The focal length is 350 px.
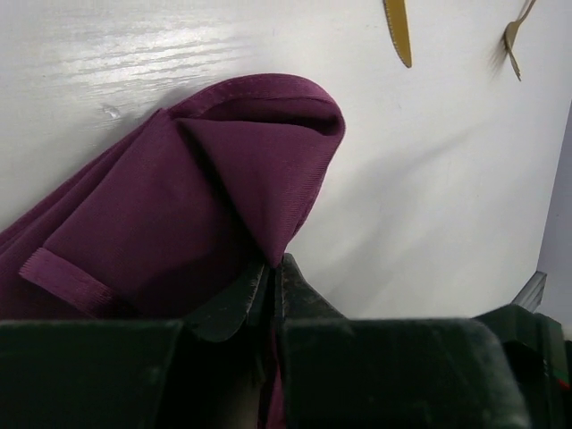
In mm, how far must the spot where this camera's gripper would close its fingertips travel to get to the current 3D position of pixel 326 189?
64

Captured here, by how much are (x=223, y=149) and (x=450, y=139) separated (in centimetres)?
22.0

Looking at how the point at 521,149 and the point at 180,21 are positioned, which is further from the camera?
the point at 521,149

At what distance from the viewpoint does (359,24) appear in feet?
0.596

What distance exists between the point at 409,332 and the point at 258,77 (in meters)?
0.132

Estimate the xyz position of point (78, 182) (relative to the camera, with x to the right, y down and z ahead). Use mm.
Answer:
(-68, -12, 112)

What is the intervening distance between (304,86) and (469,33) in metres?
0.183

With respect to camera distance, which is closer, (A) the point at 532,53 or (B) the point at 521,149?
(A) the point at 532,53

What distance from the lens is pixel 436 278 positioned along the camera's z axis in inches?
13.03

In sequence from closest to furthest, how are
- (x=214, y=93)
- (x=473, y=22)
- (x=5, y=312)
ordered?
(x=5, y=312)
(x=214, y=93)
(x=473, y=22)

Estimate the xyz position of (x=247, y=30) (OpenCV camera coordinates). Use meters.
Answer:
(-0.017, -0.077, 0.141)

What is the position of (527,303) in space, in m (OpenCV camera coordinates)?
(0.434, 0.152, 0.628)

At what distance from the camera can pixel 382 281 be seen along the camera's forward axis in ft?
0.872

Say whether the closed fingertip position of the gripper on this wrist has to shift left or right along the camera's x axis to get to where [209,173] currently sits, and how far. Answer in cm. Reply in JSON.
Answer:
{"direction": "left", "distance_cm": 2.5}

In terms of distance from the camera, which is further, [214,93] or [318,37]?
[318,37]

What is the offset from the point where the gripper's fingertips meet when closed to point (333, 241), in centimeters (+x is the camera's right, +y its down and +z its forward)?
(3.3, -0.3, 6.4)

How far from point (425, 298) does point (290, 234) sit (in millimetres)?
238

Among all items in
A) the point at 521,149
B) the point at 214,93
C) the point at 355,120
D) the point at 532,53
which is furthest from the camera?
the point at 521,149

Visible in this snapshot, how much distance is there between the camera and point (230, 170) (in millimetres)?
130

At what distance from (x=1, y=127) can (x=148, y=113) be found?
1.67 inches

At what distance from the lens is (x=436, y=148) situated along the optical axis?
26.9 centimetres

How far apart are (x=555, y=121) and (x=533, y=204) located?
11.4 centimetres

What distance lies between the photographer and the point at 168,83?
0.413ft

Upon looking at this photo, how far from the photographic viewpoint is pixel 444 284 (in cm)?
34.8

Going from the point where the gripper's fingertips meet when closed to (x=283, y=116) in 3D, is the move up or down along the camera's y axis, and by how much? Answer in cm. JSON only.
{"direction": "up", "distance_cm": 6.1}

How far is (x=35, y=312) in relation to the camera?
10.9cm

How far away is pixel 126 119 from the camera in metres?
0.120
